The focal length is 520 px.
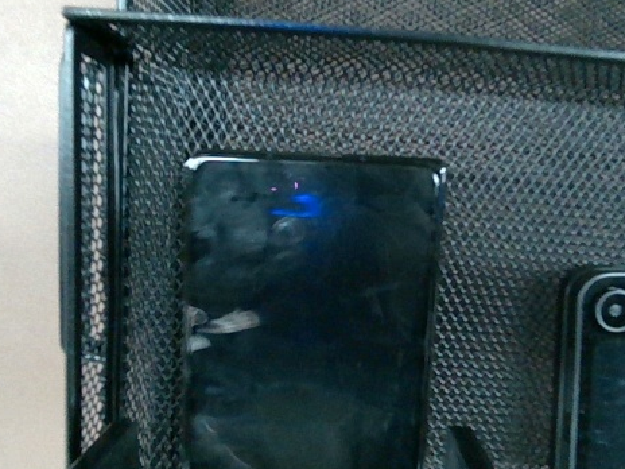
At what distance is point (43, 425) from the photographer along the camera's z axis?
29.6 cm

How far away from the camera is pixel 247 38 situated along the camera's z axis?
0.126m

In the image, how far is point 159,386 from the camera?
0.192 meters

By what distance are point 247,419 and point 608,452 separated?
107mm

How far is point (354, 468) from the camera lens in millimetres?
155

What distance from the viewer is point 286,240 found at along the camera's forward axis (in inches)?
5.91

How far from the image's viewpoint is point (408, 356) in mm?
151

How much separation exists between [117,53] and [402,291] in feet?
0.333

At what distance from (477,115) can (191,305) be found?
0.632ft

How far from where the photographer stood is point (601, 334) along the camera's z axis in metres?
0.145

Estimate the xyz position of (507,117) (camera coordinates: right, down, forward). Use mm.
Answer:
(104, -62, 275)

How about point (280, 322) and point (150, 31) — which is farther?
point (280, 322)

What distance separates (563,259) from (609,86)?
16.2 centimetres

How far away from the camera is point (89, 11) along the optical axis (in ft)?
0.394

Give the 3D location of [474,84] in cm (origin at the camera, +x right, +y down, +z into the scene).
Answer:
(4.5, -4.2, 14.5)

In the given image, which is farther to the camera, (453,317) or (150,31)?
(453,317)

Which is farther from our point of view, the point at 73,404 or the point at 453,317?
the point at 453,317
